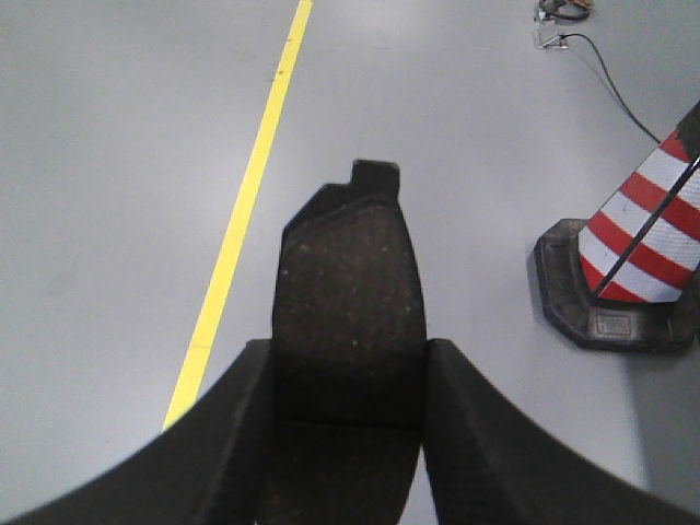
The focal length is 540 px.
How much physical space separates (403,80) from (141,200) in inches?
37.46

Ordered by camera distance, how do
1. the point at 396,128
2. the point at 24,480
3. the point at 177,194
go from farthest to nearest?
the point at 396,128 > the point at 177,194 > the point at 24,480

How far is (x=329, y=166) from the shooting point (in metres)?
1.618

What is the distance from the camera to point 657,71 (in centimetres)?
190.4

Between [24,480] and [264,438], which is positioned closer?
[264,438]

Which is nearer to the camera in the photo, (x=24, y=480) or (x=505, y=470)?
(x=505, y=470)

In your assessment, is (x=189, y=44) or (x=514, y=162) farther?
(x=189, y=44)

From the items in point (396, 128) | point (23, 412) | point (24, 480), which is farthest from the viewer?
point (396, 128)

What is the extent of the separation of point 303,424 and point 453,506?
4.2 centimetres

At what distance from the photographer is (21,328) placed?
128.9 centimetres

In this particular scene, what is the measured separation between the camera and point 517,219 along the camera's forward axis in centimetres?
150.7

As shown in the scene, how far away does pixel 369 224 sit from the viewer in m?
0.134

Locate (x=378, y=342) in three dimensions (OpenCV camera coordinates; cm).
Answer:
(0.7, 2.3, 12.5)

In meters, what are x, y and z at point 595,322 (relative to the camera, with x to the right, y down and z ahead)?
(0.571, 0.183, 1.255)

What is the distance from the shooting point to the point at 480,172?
1611 mm

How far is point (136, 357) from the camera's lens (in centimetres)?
124.7

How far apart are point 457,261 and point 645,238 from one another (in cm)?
45.3

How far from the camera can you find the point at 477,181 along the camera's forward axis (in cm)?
159.0

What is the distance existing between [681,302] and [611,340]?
20.2 cm

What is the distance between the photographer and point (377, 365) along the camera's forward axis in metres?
0.125

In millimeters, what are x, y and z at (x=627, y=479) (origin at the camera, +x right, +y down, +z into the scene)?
(568, 484, 1106)

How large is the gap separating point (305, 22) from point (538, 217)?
1173mm

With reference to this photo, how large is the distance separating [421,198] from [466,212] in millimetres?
133
